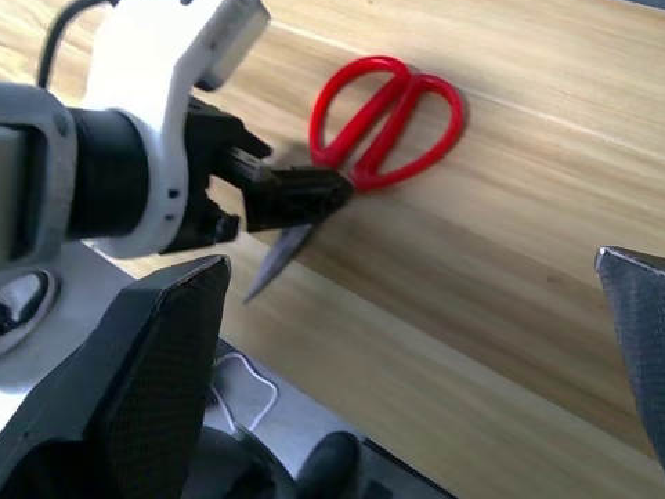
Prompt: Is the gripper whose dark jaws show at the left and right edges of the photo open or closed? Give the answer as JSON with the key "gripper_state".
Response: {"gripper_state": "open"}

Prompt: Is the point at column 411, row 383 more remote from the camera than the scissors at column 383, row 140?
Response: No.

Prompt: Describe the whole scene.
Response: A pair of scissors with red handles is over a light wooden tabletop, and the black fingers of a white and black robot arm reach across them from the left. Two dark gripper jaws show at the left and right edges of the view. Past the table's edge at the lower left there is a grey area with a pale looped cable and some dark rounded shapes.

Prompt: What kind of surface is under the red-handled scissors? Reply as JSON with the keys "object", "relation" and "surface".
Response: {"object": "red-handled scissors", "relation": "above", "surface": "light wooden tabletop"}

